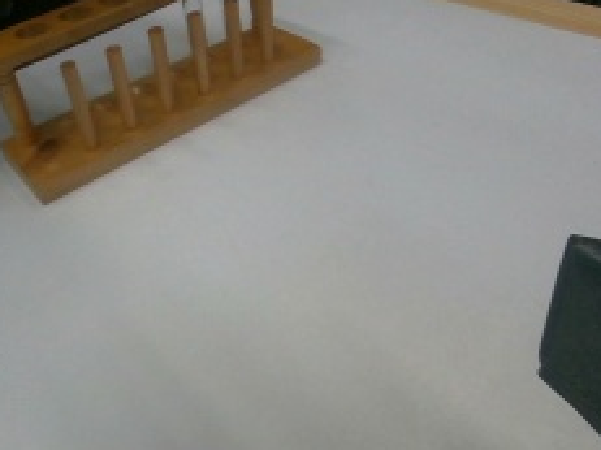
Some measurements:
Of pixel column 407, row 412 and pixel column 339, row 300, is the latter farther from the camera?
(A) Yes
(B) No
A

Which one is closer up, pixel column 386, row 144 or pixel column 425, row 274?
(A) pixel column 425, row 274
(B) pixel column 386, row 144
A

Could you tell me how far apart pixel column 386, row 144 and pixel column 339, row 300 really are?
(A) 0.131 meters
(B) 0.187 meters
A

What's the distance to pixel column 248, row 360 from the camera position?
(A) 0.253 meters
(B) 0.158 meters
A

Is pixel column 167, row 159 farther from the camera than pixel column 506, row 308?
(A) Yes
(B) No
A

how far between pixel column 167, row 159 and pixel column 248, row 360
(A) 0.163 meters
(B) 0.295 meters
A

